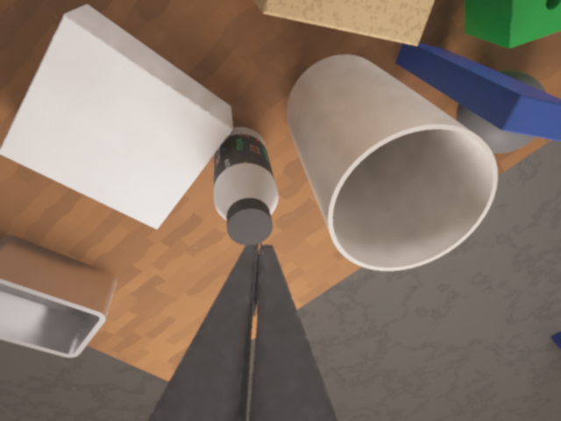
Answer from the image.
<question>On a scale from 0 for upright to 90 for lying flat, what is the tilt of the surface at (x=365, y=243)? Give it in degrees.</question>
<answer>0°.</answer>
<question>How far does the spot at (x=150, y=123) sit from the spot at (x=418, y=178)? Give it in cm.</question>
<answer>19.5 centimetres.</answer>
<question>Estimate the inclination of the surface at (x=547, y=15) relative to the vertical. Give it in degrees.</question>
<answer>90°.</answer>
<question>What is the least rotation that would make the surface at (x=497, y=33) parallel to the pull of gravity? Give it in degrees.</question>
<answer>0°.</answer>
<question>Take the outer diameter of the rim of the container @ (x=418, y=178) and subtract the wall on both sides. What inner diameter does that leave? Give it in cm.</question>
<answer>9.0 centimetres.</answer>
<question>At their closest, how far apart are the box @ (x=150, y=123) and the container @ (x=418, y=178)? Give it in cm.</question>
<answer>4.6 centimetres.</answer>
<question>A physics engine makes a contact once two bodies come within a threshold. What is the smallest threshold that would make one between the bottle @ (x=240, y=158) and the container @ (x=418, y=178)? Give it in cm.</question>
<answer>2.3 centimetres.</answer>
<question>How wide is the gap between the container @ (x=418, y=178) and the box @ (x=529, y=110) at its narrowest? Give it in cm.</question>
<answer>1.1 centimetres.</answer>
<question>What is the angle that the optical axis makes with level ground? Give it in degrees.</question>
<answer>54°.</answer>
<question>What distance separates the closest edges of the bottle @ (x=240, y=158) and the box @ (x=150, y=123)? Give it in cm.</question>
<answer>0.7 centimetres.</answer>
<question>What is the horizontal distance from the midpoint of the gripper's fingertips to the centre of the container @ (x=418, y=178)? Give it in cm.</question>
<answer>8.7 centimetres.</answer>
